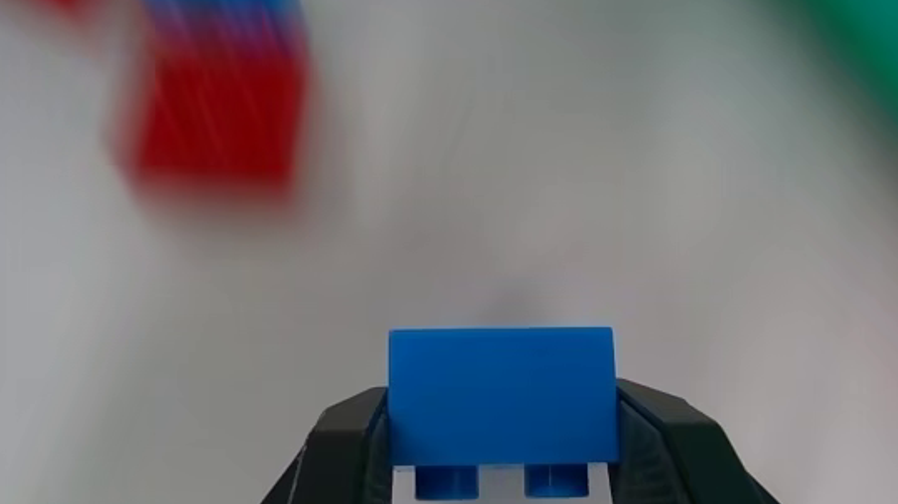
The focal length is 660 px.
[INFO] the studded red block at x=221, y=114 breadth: 3.0 centimetres.
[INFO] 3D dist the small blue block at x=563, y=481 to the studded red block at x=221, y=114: 9.3 centimetres.
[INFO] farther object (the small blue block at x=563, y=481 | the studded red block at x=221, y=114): The studded red block.
